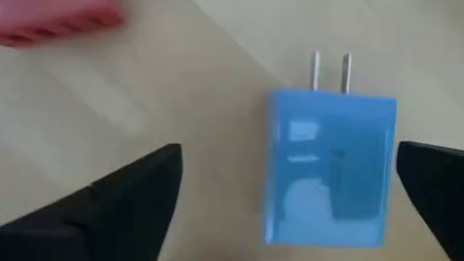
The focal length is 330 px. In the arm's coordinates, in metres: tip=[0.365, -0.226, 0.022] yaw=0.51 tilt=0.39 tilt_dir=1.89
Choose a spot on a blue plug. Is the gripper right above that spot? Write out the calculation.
Blue plug: at (331, 169)
Where the gripper would land: (291, 156)
Gap right in the picture: about 0.015 m
Gap up in the picture: about -0.005 m
Picture right, in the arm's axes = (cos(yaw), sin(yaw)) = (cos(0.51), sin(0.51)) = (0.873, 0.488)
Picture up, in the arm's axes = (-sin(yaw), cos(yaw)) = (-0.488, 0.873)
Move = gap right * picture right + gap up * picture up = 0.015 * (0.873, 0.488) + (-0.005) * (-0.488, 0.873) = (0.016, 0.003) m
Target = tip + move = (0.365, -0.226) + (0.016, 0.003) = (0.381, -0.223) m
Length of the move = sqrt(0.016^2 + 0.003^2) = 0.016 m
Lined up (within 0.02 m)? 0.016 < 0.02, so yes
